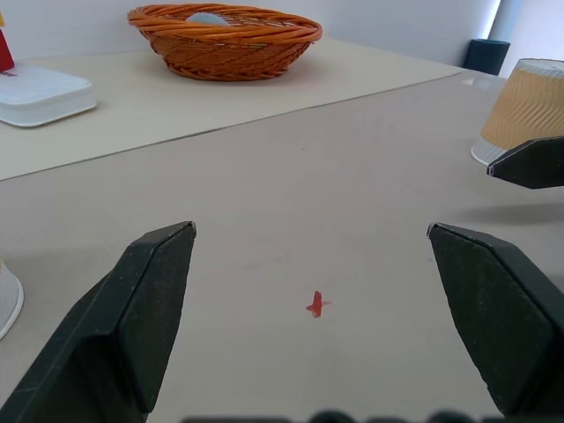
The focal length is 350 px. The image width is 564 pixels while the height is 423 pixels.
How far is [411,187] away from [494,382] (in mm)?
226

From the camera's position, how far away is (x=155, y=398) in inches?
2.83

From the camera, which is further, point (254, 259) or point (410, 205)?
point (410, 205)

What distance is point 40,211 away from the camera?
23.4 cm

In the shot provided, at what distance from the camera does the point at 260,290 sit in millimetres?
184

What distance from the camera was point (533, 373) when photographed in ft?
0.206

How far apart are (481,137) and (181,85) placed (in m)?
0.372

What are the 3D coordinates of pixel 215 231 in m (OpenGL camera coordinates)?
(-0.043, -0.013, -0.223)

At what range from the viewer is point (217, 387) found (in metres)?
0.138

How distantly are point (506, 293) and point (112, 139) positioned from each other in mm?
343

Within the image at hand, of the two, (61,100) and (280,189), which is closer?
(280,189)

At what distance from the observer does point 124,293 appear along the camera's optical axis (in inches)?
2.50

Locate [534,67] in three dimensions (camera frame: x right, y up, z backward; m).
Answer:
(0.204, 0.116, -0.283)

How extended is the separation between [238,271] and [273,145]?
169 mm

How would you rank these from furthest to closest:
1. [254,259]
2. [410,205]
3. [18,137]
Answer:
[18,137] > [410,205] > [254,259]

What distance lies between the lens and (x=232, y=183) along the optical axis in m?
0.272

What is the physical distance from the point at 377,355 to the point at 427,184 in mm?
177

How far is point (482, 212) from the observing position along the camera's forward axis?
25.7 cm

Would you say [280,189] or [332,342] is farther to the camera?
[280,189]

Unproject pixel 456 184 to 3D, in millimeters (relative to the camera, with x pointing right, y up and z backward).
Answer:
(145, 21, -292)

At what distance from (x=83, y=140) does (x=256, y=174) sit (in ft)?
0.571

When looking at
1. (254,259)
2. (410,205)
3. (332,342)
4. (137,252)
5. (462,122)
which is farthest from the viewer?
(462,122)

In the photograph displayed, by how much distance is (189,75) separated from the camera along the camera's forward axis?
497 millimetres
